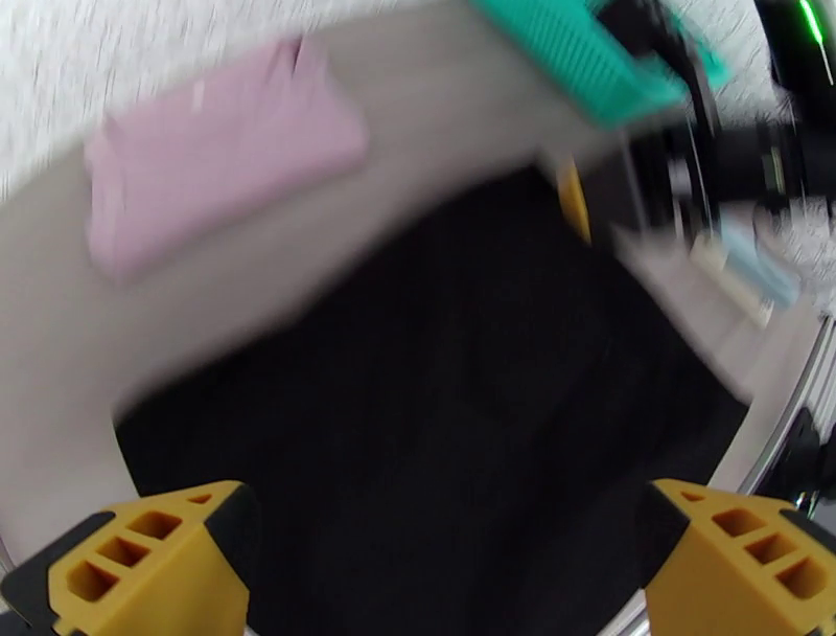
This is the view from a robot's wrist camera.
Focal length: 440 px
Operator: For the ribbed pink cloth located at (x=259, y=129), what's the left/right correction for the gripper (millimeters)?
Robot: Left by 167 mm.
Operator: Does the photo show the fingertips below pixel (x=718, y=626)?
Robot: Nope.
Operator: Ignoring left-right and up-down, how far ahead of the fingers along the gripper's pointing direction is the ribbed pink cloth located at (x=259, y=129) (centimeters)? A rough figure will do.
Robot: 35 cm.
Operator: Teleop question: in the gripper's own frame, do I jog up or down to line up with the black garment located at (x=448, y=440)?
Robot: Down.
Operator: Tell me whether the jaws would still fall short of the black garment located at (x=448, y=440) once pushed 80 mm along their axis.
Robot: Yep.
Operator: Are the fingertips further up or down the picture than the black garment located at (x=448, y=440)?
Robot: Down.
